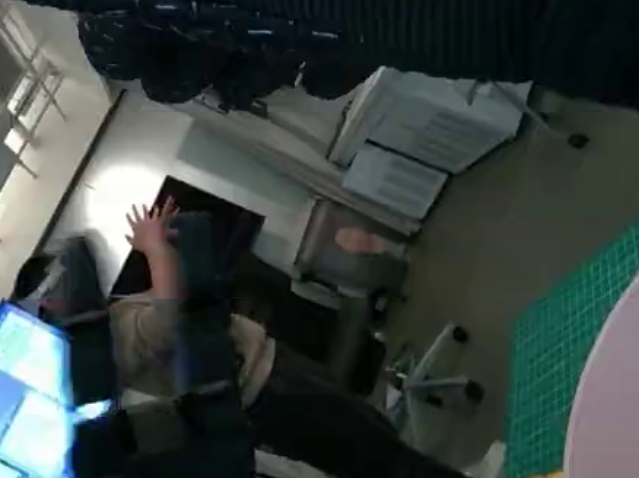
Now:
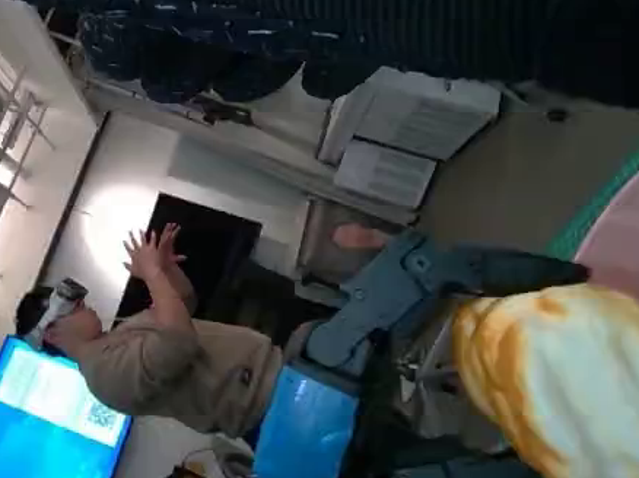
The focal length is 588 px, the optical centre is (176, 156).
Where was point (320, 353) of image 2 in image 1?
moved
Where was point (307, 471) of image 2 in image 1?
moved
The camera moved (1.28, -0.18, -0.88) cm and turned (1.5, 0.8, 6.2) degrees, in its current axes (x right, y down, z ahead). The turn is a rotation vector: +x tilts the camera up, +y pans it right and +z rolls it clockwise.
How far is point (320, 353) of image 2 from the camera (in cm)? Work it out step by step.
In image 1: it moved, so can't triangulate
Depth by eye ≈ 20.4 cm
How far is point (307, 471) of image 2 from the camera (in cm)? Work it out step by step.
In image 1: it moved, so can't triangulate
Depth by eye ≈ 19.3 cm
